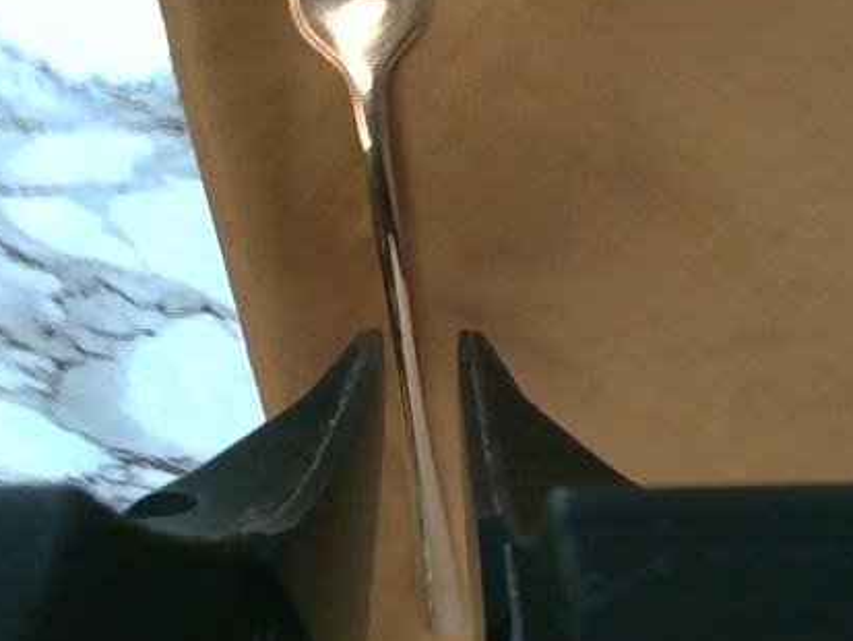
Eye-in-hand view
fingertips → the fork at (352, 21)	0.059 m
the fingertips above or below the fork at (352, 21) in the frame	below
